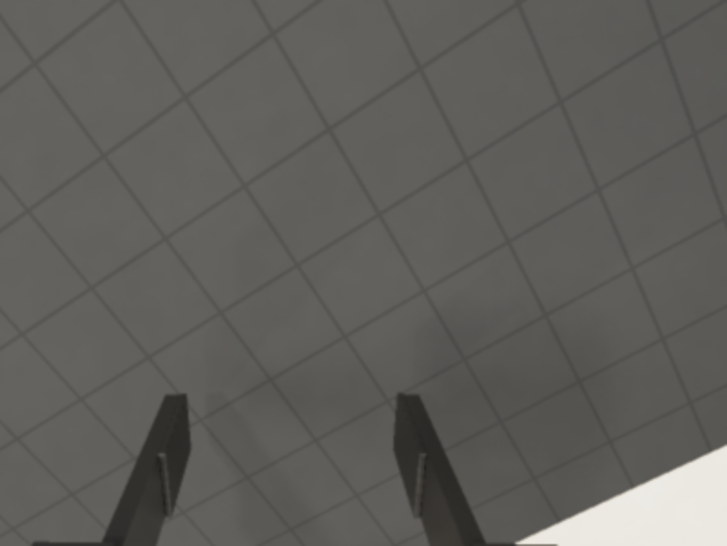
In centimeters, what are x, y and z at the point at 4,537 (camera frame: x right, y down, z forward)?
(-12.3, 9.2, 15.8)

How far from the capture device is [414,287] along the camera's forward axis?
15.4cm

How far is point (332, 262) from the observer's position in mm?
148

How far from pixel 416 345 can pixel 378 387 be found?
0.018 metres

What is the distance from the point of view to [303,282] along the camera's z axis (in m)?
0.148

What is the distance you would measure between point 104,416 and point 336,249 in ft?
0.292

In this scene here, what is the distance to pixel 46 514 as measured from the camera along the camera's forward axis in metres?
0.158

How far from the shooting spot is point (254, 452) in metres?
0.163

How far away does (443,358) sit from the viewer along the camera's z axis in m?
0.163

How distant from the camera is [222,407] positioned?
0.156 meters

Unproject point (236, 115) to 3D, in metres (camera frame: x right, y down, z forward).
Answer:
(-0.033, -0.040, 0.131)

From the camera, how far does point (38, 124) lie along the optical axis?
0.404ft

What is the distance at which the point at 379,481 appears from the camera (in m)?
0.174

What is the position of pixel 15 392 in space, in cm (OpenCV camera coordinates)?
(-10.6, 3.7, 14.3)
